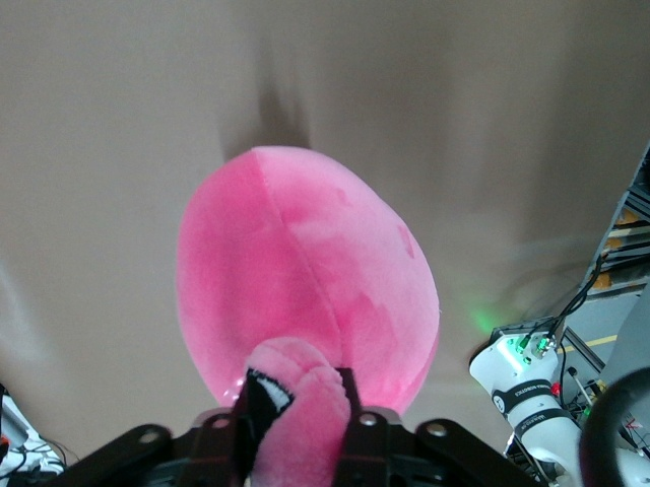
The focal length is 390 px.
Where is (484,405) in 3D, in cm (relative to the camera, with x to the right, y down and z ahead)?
(46.1, 47.0, 114.4)

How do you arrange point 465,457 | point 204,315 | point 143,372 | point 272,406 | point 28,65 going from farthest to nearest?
point 143,372
point 28,65
point 204,315
point 272,406
point 465,457

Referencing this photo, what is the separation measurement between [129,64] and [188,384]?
1.969 ft

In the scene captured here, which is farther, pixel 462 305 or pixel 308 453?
pixel 462 305

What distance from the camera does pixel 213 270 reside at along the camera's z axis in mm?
176

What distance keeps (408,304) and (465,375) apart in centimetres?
96.1

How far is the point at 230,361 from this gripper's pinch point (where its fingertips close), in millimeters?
32

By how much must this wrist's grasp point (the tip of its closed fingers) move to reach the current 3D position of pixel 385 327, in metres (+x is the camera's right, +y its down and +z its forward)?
(0.035, -0.025, 0.003)

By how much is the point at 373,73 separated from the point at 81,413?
0.824 metres

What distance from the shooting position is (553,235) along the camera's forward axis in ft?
2.607

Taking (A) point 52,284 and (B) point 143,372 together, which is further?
(B) point 143,372

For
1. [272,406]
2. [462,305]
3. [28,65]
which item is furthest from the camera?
[462,305]

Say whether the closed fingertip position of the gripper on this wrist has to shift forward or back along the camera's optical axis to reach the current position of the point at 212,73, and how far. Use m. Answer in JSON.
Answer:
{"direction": "forward", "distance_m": 0.318}

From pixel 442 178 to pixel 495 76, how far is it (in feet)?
0.546

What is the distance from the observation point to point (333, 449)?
116mm

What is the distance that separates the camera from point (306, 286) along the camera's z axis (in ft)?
0.534

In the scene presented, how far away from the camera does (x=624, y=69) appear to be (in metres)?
0.611

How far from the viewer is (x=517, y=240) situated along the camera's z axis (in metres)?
0.778

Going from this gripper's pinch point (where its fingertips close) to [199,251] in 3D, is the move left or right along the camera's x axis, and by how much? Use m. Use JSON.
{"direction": "left", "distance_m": 0.048}

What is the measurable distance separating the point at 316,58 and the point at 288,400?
47.0 cm

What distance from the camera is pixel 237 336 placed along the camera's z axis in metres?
0.166

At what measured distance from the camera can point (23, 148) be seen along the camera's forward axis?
48.0cm

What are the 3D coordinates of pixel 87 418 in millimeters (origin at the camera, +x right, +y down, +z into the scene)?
(-481, 349, 782)

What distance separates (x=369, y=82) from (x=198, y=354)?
0.462 m

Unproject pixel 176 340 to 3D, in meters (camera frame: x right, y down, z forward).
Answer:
(-0.277, 0.175, 0.718)

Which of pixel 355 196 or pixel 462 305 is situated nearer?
pixel 355 196

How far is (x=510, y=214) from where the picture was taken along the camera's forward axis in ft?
2.400
